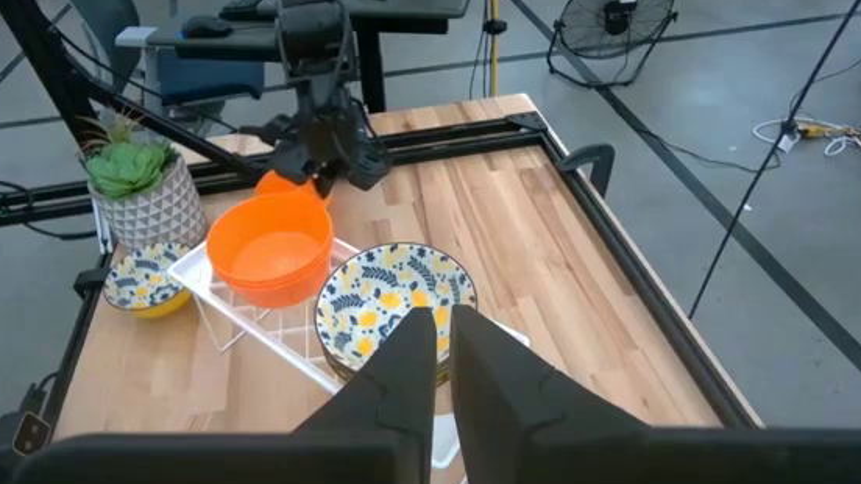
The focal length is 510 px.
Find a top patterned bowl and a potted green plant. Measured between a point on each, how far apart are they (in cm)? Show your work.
Top patterned bowl: pixel (401, 277), depth: about 43.1 cm
Potted green plant: pixel (141, 185), depth: about 67.5 cm
Difference across the image: about 36.1 cm
Depth difference = 67.5 - 43.1 = 24.4 cm
Total distance = sqrt(difference across the image^2 + depth difference^2) = sqrt(36.1^2 + 24.4^2) = 43.6 cm
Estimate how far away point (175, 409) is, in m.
0.579
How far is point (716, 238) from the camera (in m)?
1.905
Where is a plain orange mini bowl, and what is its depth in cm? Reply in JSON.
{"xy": [269, 242], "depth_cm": 52.5}
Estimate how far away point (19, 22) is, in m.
0.659
